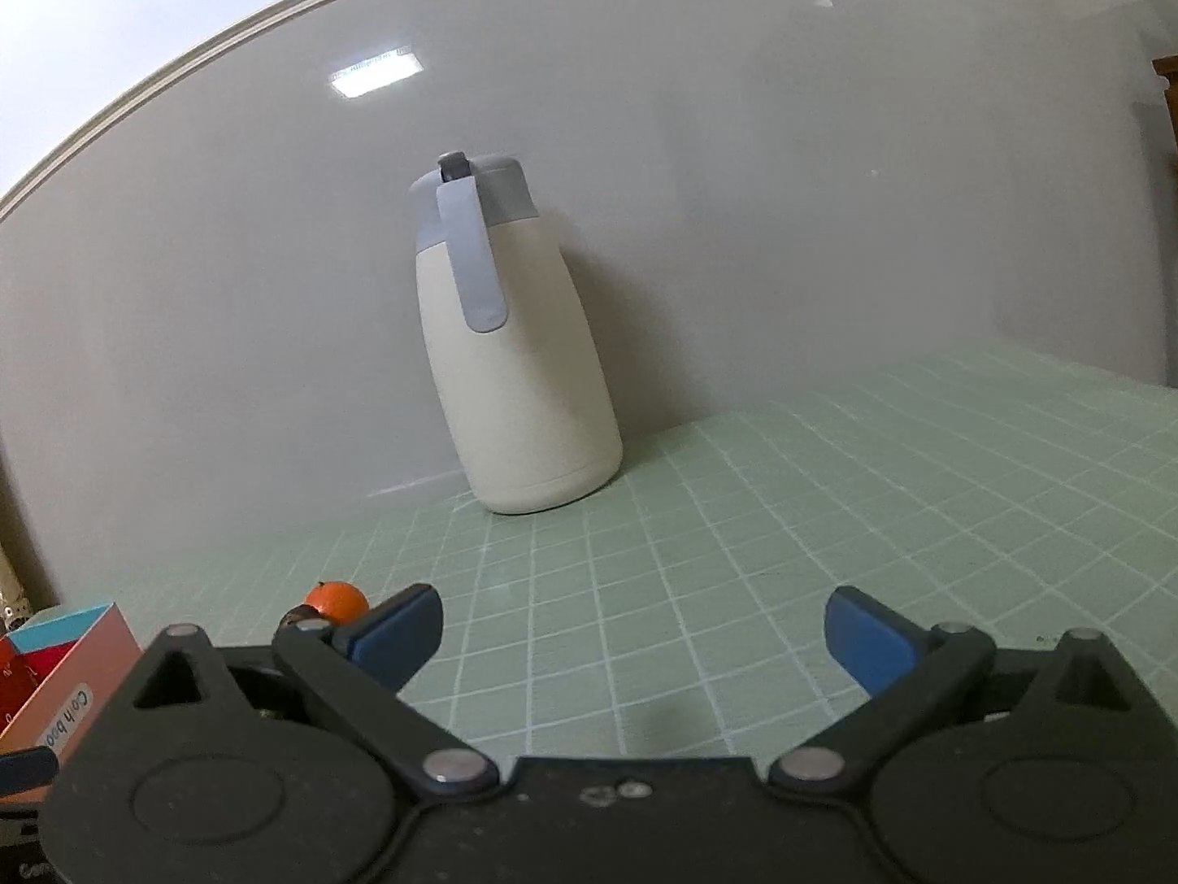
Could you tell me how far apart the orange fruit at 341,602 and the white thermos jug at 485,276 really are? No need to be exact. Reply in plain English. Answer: About 8 in apart.
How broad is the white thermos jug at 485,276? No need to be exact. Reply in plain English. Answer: 5 in wide.
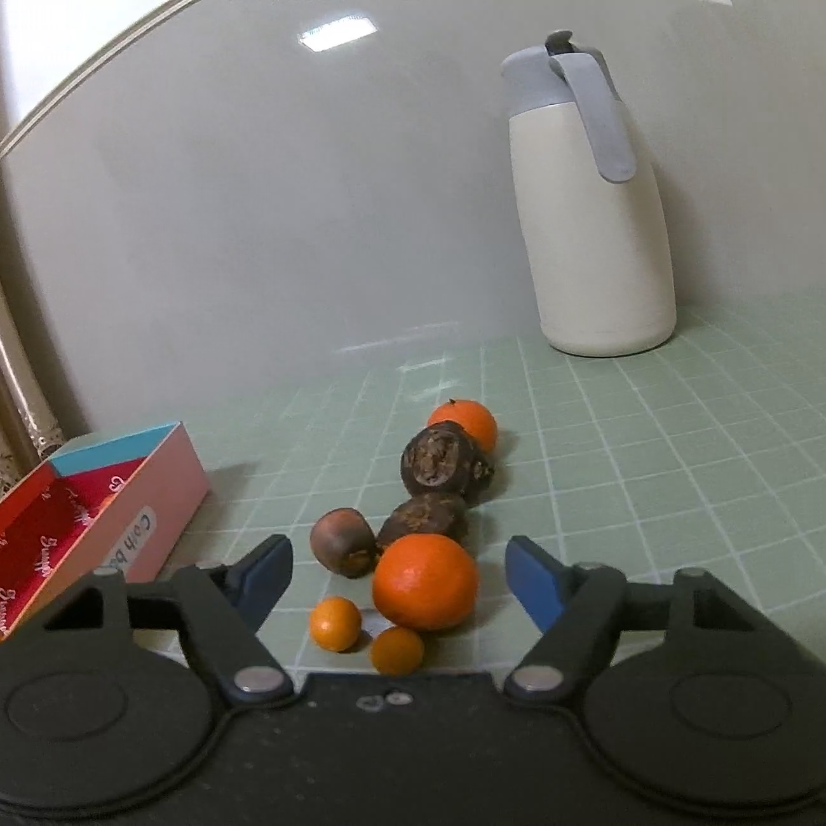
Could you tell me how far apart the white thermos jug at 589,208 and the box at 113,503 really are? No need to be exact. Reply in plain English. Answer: About 14 in apart.
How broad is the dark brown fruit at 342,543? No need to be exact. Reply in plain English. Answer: 1 in wide.
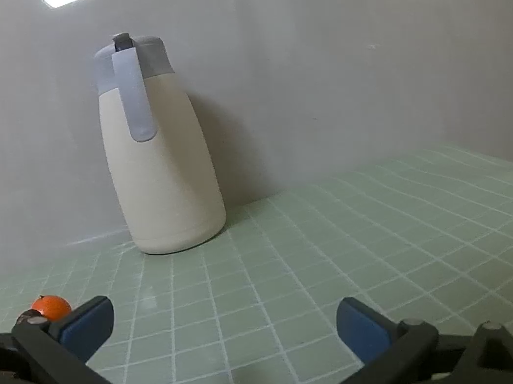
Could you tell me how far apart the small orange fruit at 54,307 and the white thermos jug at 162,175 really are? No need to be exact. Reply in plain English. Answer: About 7 in apart.
